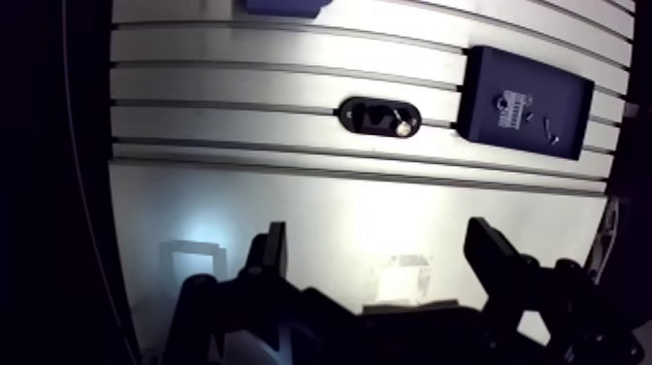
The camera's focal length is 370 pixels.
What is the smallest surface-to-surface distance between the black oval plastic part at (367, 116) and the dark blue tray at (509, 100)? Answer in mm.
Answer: 50 mm
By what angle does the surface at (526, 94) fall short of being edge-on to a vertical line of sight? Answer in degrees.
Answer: 88°
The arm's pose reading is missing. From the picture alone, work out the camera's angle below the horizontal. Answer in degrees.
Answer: 72°
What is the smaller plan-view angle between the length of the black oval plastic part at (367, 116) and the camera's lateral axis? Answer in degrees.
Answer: 6°
